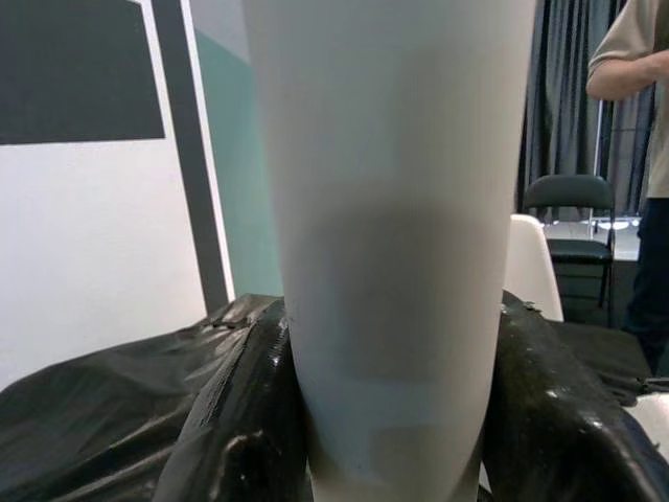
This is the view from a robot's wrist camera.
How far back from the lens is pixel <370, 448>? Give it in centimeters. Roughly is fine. Approx. 6 centimeters.
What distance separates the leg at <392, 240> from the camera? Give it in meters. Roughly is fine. Approx. 0.05 meters.
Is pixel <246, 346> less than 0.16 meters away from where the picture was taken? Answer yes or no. Yes.
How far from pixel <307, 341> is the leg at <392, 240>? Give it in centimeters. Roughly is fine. Approx. 2 centimeters.
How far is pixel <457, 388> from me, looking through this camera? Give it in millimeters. Approx. 61 millimeters.
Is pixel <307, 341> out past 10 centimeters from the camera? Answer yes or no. No.
